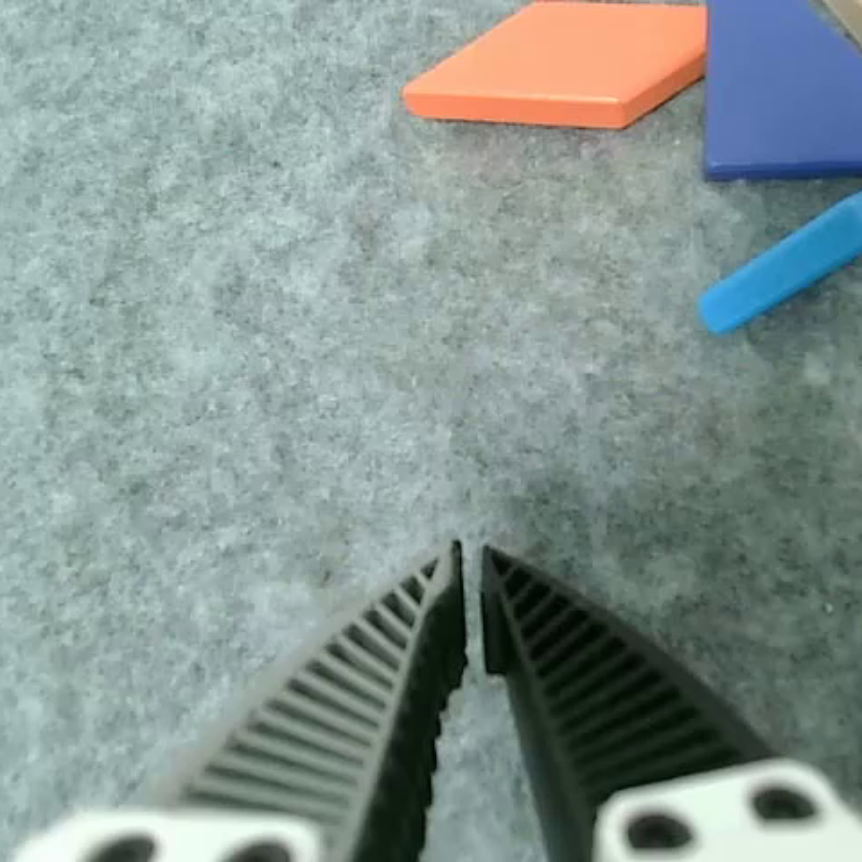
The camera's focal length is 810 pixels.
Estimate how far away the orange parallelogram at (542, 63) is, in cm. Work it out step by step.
Actual size ≈ 4.9 cm
Endpoints: (441, 60), (703, 68)
Size in the image = sqrt((703 - 441)^2 + (68 - 60)^2) = 262 px
Distance = focal length * actual size / size in the image = 810 * 4.9 / 262 = 15.1 cm
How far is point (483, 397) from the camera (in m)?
0.142
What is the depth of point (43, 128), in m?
0.178
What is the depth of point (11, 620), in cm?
15.0
